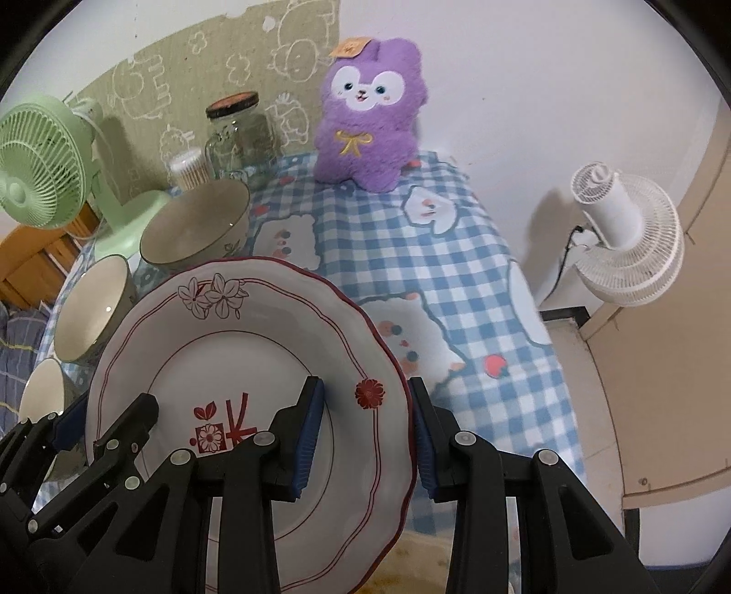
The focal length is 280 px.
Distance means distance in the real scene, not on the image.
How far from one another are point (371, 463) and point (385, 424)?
0.017 m

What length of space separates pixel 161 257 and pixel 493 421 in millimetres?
334

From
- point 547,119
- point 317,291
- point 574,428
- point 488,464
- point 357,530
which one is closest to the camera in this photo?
point 488,464

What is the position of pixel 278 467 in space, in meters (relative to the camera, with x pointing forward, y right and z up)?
(0.069, -0.024, -0.044)

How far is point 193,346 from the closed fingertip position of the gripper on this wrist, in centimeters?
10.0

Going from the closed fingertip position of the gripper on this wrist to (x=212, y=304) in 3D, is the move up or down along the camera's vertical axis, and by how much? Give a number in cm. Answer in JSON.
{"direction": "up", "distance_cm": 4.2}

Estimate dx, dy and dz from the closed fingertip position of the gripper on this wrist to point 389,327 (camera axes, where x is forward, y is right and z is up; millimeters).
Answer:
(108, 21, 25)

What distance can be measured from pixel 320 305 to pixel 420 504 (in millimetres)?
152

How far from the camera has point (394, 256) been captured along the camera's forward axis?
0.279 meters

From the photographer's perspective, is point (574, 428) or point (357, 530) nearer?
point (357, 530)

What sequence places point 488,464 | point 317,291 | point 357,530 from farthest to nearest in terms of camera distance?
point 317,291, point 357,530, point 488,464

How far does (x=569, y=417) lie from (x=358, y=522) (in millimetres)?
206

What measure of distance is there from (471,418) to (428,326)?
86 mm

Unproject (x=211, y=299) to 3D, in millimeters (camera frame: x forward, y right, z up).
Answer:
(138, -83, 8)

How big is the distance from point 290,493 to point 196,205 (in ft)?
0.999

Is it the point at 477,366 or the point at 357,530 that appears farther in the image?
the point at 477,366

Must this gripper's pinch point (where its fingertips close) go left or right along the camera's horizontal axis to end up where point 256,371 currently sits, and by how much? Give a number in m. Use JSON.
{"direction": "left", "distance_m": 0.057}

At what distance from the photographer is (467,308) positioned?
246mm

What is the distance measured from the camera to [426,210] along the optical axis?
12.29 inches

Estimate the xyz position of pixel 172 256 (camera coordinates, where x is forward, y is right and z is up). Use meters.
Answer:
(0.241, -0.200, 0.060)

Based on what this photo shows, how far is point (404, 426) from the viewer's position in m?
0.098

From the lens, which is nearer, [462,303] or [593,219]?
[462,303]

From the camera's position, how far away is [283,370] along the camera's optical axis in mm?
136

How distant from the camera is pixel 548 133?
36.5cm

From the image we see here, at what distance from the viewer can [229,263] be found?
13.6 cm

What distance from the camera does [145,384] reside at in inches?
4.83

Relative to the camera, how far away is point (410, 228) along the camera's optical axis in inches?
11.84
